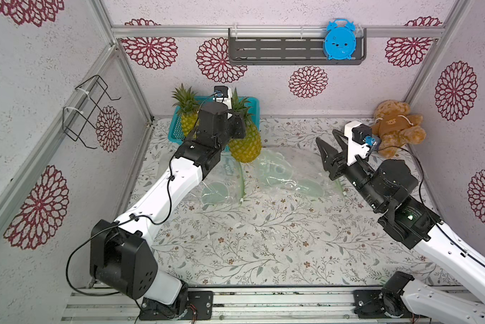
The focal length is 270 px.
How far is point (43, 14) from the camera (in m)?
0.674
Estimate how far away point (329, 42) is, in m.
0.900
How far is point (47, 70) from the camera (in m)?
0.688
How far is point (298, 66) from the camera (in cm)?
109.5
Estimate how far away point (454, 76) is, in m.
0.941
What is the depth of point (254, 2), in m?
0.885
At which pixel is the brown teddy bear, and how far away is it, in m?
(398, 128), 1.075 m
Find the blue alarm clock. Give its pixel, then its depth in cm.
(340, 41), 90.2 cm
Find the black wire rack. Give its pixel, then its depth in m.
(72, 119), 0.734 m
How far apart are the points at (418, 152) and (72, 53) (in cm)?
133.6
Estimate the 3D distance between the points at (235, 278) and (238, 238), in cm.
11.9
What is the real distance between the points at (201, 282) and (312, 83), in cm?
86.6
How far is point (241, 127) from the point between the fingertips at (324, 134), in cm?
22.1
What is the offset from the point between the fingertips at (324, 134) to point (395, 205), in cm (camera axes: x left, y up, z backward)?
-9.7, -13.7, 15.3
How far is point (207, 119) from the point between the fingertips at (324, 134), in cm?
28.5
